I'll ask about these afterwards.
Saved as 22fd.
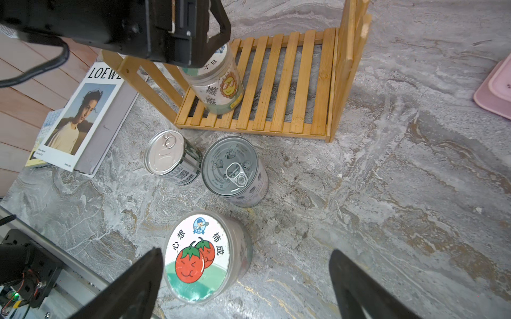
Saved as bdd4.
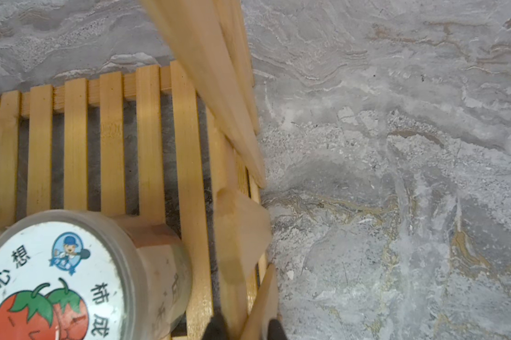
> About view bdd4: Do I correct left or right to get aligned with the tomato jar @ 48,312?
left
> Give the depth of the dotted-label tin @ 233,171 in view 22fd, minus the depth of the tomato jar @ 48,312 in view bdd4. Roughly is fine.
0.08 m
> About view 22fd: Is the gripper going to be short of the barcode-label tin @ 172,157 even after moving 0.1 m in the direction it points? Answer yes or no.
yes
